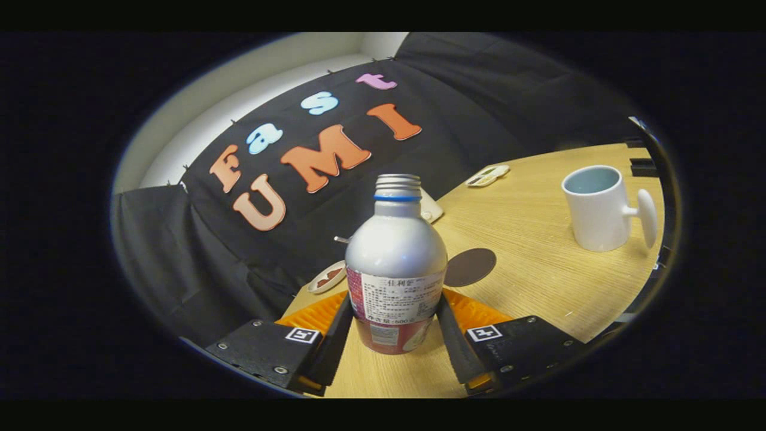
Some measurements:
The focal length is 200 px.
Input: what depth is the dark brown round coaster at
Answer in cm. Roughly is fine.
Output: Around 27 cm.
Input: Set the gripper width for the silver metal bottle: how wide is it in cm? Roughly is fine.
Output: Around 6 cm.
Input: The silver metal bottle and the wooden table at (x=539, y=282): which one is nearer to the camera?
Output: The silver metal bottle.
